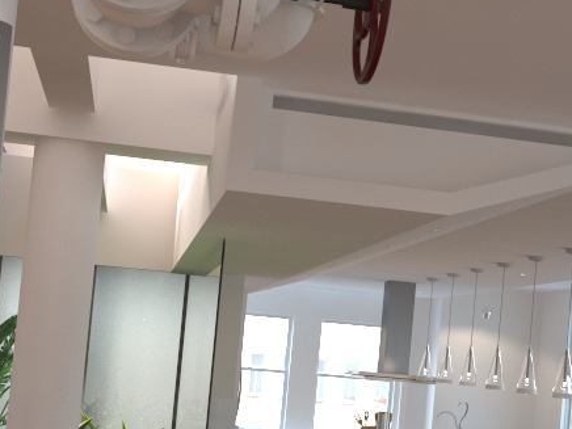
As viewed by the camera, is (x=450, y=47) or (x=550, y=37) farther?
(x=450, y=47)

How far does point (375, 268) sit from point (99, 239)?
8.28 feet

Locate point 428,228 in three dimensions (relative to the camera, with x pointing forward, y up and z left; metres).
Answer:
(5.62, -0.07, -0.69)

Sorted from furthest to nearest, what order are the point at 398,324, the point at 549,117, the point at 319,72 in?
the point at 398,324
the point at 549,117
the point at 319,72

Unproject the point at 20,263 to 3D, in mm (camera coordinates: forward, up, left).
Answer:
(9714, -406, 2167)

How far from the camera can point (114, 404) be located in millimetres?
9692

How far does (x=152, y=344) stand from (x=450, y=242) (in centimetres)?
309

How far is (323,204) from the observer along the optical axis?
15.1ft

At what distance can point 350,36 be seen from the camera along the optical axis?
381 cm

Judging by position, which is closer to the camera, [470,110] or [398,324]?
[470,110]

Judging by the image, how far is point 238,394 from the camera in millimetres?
11663

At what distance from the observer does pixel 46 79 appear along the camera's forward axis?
4.92 m

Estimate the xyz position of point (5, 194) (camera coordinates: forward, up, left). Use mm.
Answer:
(9676, 149, 2262)

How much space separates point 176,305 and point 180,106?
445 cm

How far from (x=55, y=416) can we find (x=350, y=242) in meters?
1.69

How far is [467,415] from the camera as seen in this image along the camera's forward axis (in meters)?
14.1

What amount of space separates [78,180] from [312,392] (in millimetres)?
9241

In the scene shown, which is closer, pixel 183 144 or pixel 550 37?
pixel 550 37

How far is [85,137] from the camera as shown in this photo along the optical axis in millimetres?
5525

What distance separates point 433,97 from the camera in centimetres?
454

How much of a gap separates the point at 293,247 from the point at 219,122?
141 cm

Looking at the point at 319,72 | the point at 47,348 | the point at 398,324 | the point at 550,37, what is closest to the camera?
the point at 550,37

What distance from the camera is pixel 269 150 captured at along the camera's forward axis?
15.2 feet
